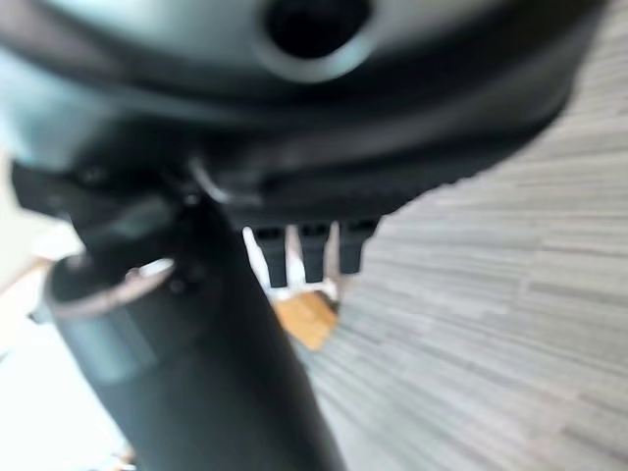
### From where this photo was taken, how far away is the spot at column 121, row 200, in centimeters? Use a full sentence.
In camera coordinates, the spot at column 121, row 200 has a depth of 8.7 centimeters.

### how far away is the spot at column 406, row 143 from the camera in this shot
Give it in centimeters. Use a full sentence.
The camera sees the spot at column 406, row 143 at a depth of 7.1 centimeters.

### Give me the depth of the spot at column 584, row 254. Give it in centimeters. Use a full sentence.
In this image, the depth of the spot at column 584, row 254 is roughly 71.1 centimeters.

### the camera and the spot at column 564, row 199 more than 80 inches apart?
no

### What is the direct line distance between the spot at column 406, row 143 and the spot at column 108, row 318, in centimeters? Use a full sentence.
Measured point to point, the spot at column 406, row 143 and the spot at column 108, row 318 are 10.0 centimeters apart.

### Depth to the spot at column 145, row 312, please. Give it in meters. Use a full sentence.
The distance between the lens and the spot at column 145, row 312 is 0.092 meters.

